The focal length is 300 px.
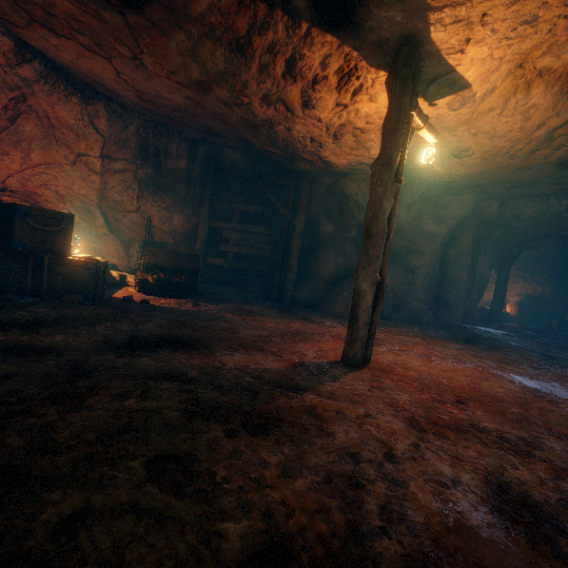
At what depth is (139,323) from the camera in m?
4.95

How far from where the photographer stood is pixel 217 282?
12.3m

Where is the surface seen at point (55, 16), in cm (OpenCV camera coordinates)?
(-398, -465, 518)

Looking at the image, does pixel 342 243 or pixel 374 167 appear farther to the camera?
pixel 342 243

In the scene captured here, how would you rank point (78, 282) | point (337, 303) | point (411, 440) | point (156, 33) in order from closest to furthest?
point (411, 440)
point (156, 33)
point (78, 282)
point (337, 303)

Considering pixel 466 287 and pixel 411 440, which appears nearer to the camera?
pixel 411 440

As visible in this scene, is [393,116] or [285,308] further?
[285,308]

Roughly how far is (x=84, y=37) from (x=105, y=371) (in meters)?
6.36

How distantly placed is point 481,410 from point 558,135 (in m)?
6.18

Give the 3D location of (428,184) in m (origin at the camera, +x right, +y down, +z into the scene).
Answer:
(4.69, -3.25, 10.04)

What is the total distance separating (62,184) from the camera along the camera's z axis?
9164 millimetres

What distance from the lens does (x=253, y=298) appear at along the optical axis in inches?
415

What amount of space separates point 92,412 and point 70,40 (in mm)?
7287

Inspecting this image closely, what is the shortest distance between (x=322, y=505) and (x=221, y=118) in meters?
8.69

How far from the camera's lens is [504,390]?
14.6 feet

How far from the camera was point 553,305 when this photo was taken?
60.1 ft

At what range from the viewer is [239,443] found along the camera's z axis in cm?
206

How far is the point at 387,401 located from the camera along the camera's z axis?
3.55 m

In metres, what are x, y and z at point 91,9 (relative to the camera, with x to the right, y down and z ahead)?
(-2.91, -4.14, 4.52)

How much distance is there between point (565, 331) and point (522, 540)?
20.9 metres

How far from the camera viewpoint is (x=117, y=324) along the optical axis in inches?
180

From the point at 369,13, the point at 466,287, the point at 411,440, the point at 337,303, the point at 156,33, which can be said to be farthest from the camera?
the point at 466,287

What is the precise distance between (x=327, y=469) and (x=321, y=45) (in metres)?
5.73
